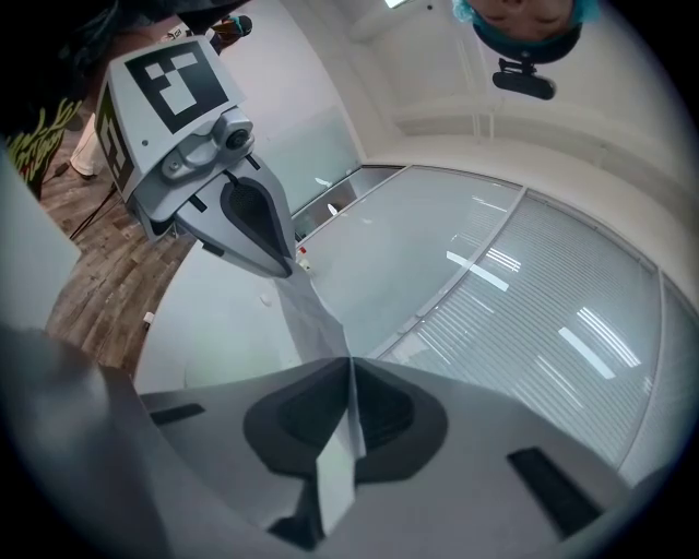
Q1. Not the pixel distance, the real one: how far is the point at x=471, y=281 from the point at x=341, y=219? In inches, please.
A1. Approx. 37.1 inches

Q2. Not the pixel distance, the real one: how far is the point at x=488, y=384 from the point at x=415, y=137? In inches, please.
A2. Approx. 104.6 inches

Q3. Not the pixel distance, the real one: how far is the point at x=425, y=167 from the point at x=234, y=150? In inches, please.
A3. Approx. 60.2 inches

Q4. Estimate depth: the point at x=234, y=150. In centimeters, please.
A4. Approx. 9.1 centimeters

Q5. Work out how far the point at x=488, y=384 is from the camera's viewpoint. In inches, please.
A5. Approx. 13.7 inches

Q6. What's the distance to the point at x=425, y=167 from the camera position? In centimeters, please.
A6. Approx. 115.5 centimeters

